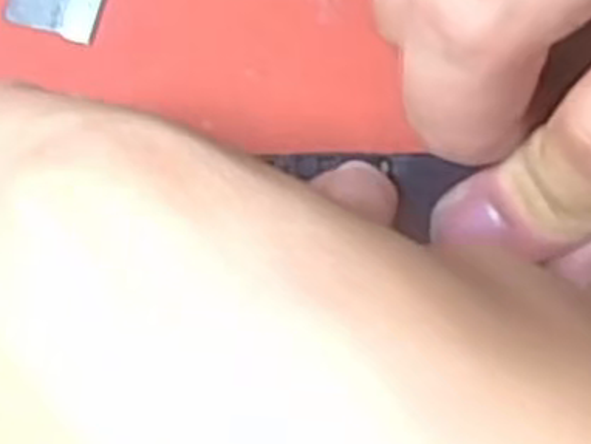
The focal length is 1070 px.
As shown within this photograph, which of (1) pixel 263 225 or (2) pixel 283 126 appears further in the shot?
(2) pixel 283 126

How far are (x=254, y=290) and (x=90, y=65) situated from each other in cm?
11.5

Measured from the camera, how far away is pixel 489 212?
0.618ft

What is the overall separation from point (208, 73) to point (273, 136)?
0.018 meters

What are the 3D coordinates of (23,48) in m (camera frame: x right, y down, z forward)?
(-0.054, -0.034, 0.209)

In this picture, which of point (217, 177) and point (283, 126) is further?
point (283, 126)

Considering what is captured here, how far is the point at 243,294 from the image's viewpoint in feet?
0.346

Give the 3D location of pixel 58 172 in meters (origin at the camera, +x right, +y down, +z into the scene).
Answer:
(-0.025, -0.005, 0.113)

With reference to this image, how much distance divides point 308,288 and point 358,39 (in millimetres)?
117

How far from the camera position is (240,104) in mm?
209

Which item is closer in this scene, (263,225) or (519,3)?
(263,225)

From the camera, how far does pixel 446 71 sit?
0.159 meters

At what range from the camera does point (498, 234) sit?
7.40 inches

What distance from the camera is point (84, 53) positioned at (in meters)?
0.208

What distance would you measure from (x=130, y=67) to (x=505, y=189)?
76mm

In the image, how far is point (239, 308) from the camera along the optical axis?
0.345 feet

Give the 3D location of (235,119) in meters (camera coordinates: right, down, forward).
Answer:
(-0.012, -0.020, 0.208)

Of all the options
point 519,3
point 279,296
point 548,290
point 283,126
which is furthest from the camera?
point 283,126

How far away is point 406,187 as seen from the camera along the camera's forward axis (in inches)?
7.77

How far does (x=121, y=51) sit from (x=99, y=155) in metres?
0.100

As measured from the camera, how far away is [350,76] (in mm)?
212

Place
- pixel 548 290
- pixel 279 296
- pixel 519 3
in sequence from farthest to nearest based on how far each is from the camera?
1. pixel 519 3
2. pixel 548 290
3. pixel 279 296
